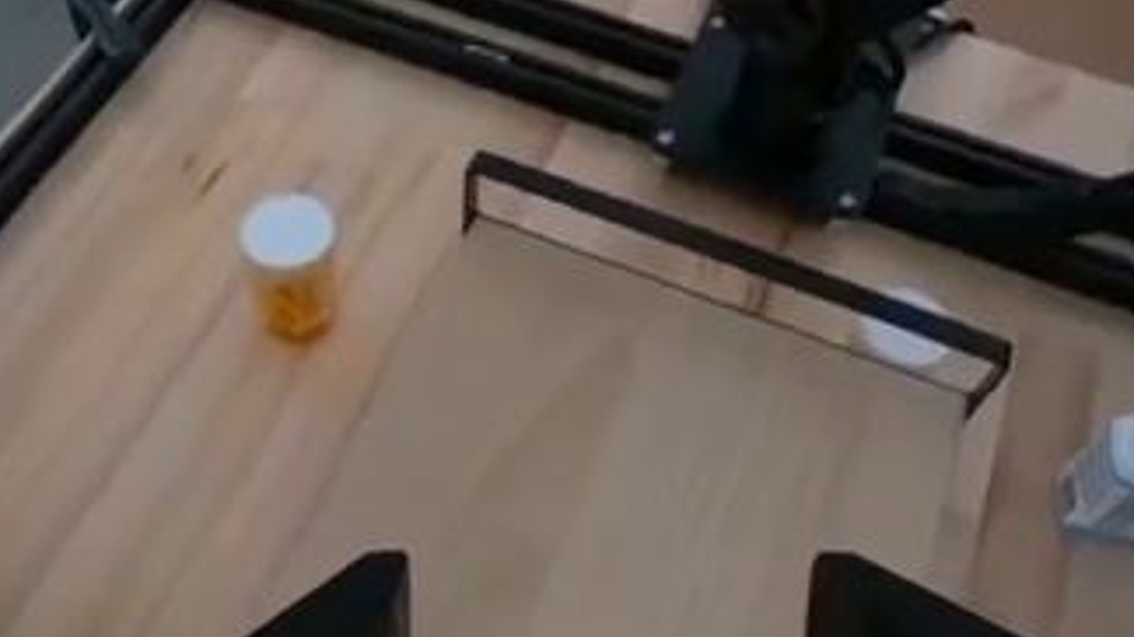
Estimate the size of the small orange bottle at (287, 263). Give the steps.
True size ≈ 7.2 cm
Opposite edges: (287, 194), (287, 337)
Size in pixels = 337 - 194 = 143 px
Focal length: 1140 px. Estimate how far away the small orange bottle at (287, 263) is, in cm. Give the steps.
Distance from the camera = focal length · true size / size in pixels = 1140 · 7.2 / 143 = 57.4 cm
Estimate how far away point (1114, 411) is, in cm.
60.0
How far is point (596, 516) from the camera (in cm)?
37.7
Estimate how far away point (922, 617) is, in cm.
8.9
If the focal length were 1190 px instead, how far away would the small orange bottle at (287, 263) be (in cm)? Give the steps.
Distance from the camera = focal length · true size / size in pixels = 1190 · 7.2 / 143 = 59.9 cm
